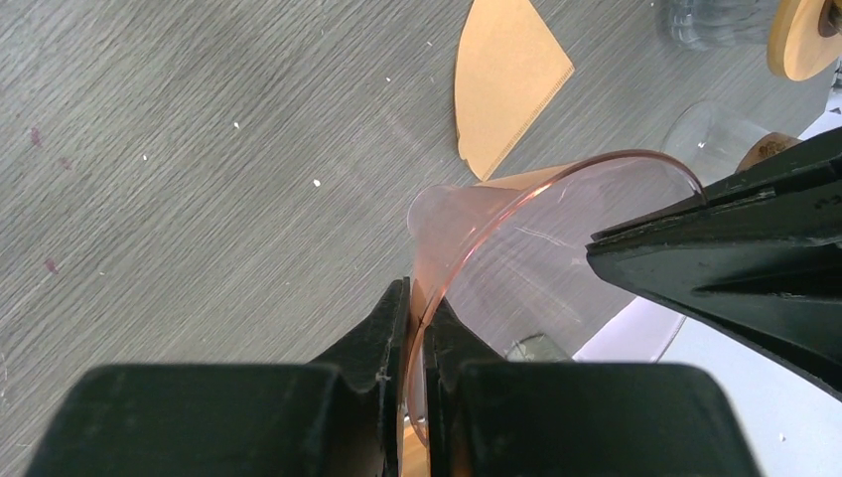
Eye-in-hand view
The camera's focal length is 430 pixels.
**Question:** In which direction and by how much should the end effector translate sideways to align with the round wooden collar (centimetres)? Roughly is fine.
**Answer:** Right by 26 cm.

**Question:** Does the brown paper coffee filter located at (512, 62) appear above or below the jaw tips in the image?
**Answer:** Above.

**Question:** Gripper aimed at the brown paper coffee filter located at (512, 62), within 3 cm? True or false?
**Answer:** False.

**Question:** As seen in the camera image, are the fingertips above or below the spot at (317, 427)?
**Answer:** Above.

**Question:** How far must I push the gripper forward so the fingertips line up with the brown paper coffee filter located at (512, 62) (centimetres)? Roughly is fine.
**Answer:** 21 cm.

